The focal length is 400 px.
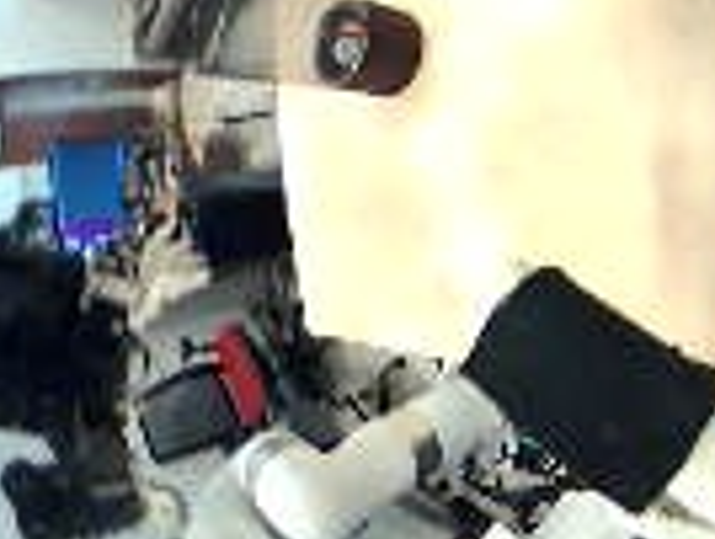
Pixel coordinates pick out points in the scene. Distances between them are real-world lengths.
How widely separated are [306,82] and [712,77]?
401 millimetres

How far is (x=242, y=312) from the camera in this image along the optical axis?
2.729 m

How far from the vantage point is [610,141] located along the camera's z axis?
304 mm

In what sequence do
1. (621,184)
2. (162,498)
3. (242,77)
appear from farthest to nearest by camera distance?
(242,77), (621,184), (162,498)

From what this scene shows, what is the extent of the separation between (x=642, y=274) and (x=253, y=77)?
43.3 centimetres

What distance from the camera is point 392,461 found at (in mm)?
410

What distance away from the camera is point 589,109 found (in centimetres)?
31.5

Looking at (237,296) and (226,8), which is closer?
(226,8)

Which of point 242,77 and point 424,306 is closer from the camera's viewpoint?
point 242,77

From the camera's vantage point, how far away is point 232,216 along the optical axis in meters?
2.353

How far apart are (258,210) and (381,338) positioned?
6.295 ft

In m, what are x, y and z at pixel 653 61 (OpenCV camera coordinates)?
(0.241, -0.183, 0.257)

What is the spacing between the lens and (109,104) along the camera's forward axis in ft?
11.729

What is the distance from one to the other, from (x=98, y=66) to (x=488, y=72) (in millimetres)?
4341

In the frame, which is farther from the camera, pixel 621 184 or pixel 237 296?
pixel 237 296

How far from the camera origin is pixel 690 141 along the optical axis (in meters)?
0.246

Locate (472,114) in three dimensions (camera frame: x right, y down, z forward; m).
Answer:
(0.123, -0.176, 0.423)

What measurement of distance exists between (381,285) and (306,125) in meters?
0.323

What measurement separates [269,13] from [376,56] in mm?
133

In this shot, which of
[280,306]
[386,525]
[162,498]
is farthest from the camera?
[280,306]

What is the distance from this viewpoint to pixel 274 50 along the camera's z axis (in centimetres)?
37.8

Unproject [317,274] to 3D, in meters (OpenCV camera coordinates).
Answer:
(-0.075, 0.009, 0.754)

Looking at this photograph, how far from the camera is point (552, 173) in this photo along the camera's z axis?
0.358m
